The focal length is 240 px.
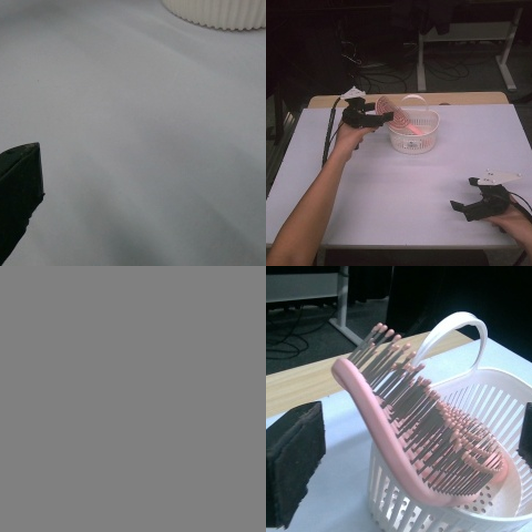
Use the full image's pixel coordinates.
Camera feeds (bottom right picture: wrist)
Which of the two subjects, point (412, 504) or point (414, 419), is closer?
point (414, 419)

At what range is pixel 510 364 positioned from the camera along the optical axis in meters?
0.47

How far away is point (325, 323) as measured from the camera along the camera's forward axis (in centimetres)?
184.3

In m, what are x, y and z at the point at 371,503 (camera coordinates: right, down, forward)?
(-0.022, 0.084, 0.193)

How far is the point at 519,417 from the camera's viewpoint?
22.9 centimetres

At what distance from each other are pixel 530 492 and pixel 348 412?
0.20m

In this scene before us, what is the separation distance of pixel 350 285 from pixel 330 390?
1956mm

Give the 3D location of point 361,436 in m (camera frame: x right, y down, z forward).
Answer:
(-0.041, 0.042, 0.270)

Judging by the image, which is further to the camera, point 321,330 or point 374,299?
point 374,299

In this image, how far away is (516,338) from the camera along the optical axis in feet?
3.94

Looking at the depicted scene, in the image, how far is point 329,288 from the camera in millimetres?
1630

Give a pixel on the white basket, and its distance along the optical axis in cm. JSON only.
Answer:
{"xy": [499, 404], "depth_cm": 24.1}

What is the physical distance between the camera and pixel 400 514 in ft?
0.55

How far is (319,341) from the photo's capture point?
1647 millimetres

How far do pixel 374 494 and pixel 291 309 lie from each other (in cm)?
205.5

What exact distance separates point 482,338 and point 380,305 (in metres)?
2.28

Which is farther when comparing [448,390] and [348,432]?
[348,432]

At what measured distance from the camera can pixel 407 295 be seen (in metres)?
1.53
